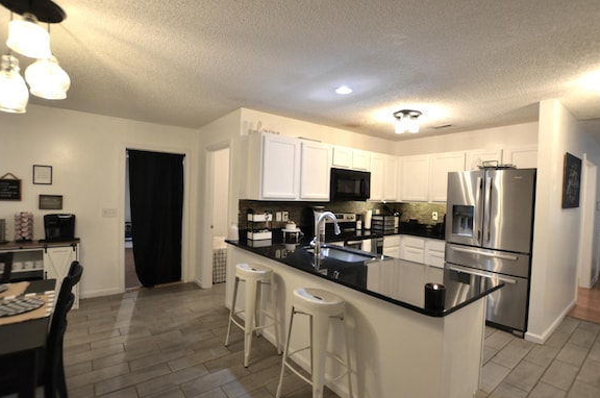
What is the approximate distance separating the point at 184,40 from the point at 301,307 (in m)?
1.99

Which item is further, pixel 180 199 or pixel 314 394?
pixel 180 199

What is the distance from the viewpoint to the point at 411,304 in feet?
5.41

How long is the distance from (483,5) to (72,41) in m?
2.62

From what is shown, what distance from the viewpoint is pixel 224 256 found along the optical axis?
16.4ft

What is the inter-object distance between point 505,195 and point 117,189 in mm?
5009

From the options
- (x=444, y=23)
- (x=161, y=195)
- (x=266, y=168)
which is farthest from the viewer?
(x=161, y=195)

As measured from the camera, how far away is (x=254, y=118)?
3.74m

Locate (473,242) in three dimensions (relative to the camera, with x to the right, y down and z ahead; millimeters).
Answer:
(2097, 523, 3533)

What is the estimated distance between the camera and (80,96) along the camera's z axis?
3.40 meters

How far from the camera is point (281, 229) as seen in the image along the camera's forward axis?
408cm

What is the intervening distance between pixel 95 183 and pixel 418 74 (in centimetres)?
425

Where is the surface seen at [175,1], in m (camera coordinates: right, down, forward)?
(-0.67, -1.07, 1.68)

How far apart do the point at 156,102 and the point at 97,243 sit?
2198 mm

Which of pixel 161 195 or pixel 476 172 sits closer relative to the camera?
pixel 476 172

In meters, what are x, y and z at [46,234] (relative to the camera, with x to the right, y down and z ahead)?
(-3.08, 0.44, 3.78)

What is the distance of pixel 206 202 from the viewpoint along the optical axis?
4.62 m

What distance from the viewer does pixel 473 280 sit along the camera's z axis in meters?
2.09

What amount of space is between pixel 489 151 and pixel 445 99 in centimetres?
143

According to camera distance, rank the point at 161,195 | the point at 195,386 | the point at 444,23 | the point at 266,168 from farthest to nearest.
the point at 161,195 → the point at 266,168 → the point at 195,386 → the point at 444,23

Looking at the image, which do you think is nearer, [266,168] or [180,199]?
[266,168]

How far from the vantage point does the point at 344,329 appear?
214 centimetres

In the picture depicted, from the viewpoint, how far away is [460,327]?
1.79m
